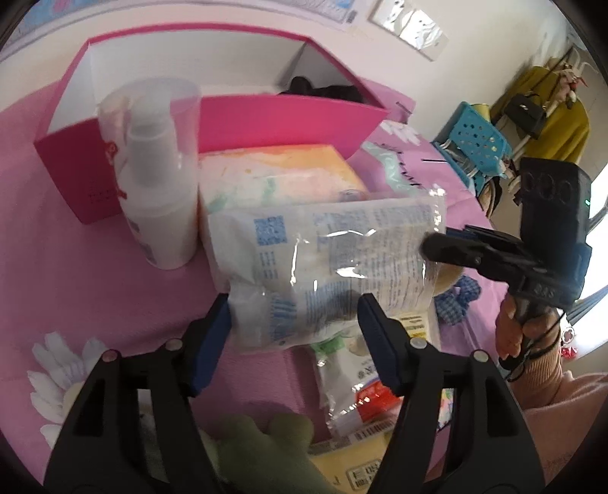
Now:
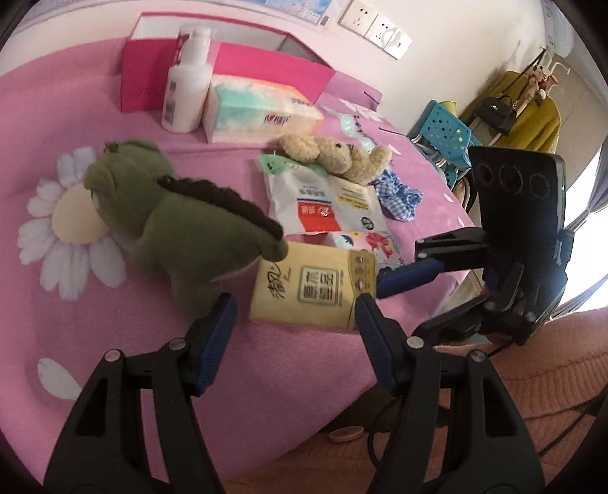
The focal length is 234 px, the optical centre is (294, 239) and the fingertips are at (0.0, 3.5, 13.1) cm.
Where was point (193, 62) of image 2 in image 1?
[155, 182]
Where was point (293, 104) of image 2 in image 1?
[344, 207]
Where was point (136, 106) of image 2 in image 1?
[99, 215]
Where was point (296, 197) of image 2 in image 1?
[354, 386]
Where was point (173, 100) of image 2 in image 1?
[144, 242]
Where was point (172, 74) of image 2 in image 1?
[127, 212]
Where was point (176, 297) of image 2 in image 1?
out of view
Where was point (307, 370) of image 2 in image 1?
out of view
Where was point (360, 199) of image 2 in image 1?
[419, 328]
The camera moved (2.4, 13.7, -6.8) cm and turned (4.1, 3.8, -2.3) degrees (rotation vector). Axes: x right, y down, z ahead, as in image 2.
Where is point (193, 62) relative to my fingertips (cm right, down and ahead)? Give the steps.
In image 1: (155, 182)
Lens distortion: too large to triangulate
Estimated depth ≈ 14.9 cm
Right of the camera ≈ -9.0 cm
Down from the camera ≈ -15.7 cm
Offset = (right, down, depth) − fingertips = (-9.0, -15.7, 14.9) − (0.0, 3.5, 13.1) = (-9.0, -19.2, 1.8) cm
Between the fingers? no
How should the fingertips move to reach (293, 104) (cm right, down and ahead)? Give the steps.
In image 1: (344, 207)
Lens distortion: too large to triangulate
Estimated depth ≈ 22.0 cm
Right of the camera ≈ -0.1 cm
Down from the camera ≈ -14.3 cm
Offset = (right, down, depth) − fingertips = (-0.1, -14.3, 22.0) − (0.0, 3.5, 13.1) = (-0.1, -17.8, 8.9) cm
Between the fingers? no
